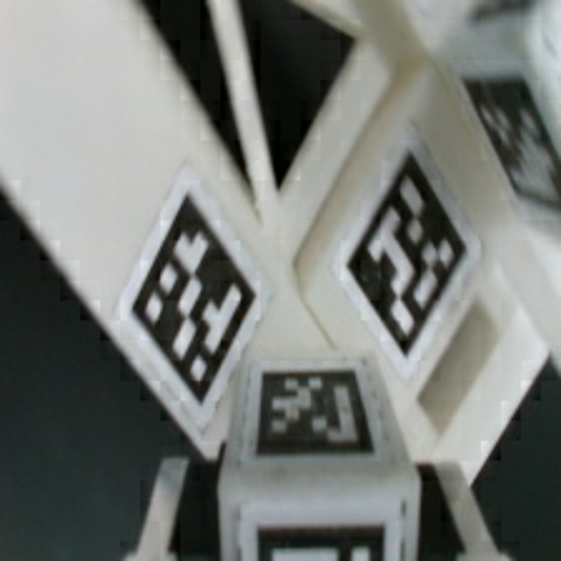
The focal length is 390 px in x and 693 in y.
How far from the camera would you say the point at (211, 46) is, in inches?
6.5 in
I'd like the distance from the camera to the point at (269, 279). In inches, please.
3.7 in
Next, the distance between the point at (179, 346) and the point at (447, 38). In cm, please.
7.1 cm
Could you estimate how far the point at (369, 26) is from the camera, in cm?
9.5 cm
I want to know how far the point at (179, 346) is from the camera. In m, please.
0.094 m
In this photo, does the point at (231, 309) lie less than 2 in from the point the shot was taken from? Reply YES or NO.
NO
